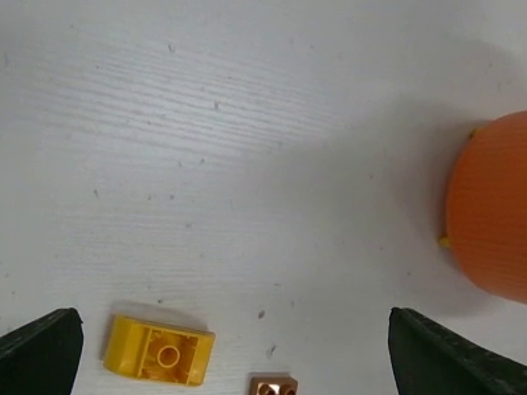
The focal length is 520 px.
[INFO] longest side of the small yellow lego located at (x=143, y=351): 59 mm
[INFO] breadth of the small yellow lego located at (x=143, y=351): 33 mm
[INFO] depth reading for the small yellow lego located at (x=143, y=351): 291 mm
